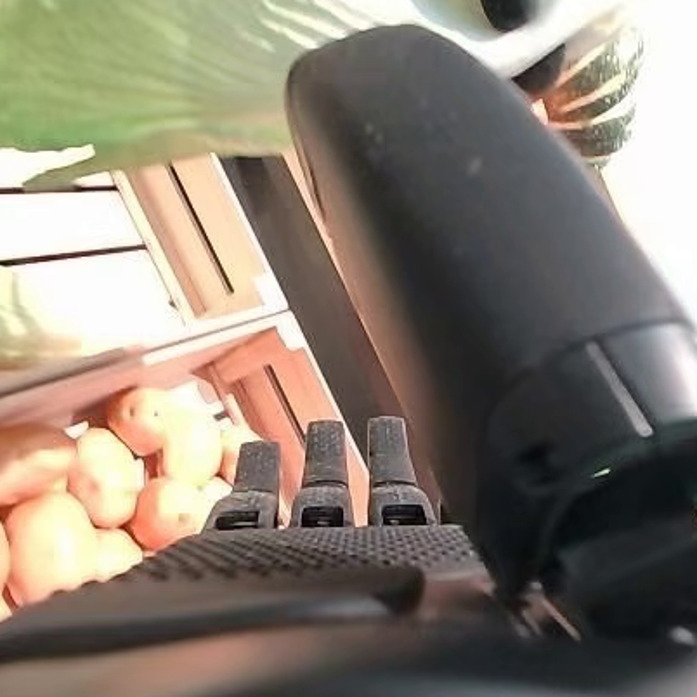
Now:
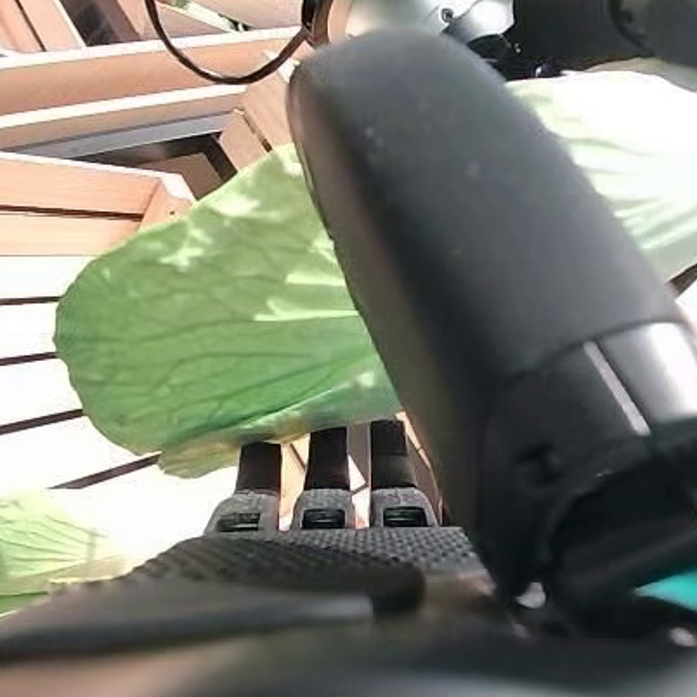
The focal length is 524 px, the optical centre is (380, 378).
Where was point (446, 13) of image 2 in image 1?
out of view
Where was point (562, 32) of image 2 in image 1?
out of view
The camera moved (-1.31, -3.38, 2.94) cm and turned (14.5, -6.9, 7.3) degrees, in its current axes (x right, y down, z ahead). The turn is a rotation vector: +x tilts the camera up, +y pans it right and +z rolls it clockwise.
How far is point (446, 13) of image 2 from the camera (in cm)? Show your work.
In image 1: out of view, so can't triangulate
Estimated depth ≈ 23.6 cm
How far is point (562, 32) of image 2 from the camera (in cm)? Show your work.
In image 1: out of view, so can't triangulate
Estimated depth ≈ 20.8 cm
